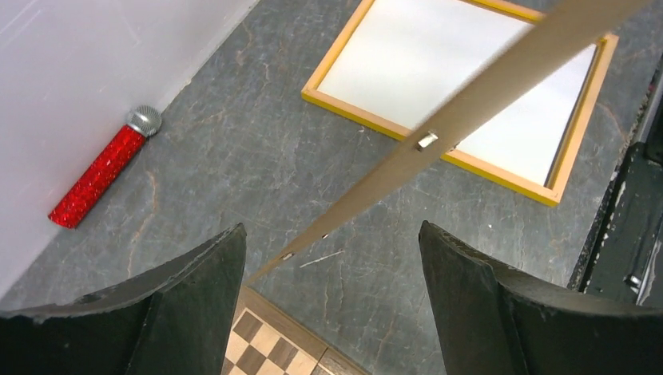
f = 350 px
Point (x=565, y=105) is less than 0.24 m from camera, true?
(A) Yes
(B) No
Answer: B
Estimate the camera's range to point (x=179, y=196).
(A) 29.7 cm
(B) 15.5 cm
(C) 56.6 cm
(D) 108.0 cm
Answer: C
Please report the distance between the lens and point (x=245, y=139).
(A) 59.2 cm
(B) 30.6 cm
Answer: A
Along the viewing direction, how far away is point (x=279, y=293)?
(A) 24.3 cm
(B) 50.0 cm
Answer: B
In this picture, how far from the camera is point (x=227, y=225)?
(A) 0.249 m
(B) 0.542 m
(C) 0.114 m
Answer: B
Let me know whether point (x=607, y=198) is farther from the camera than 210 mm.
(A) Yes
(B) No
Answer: A
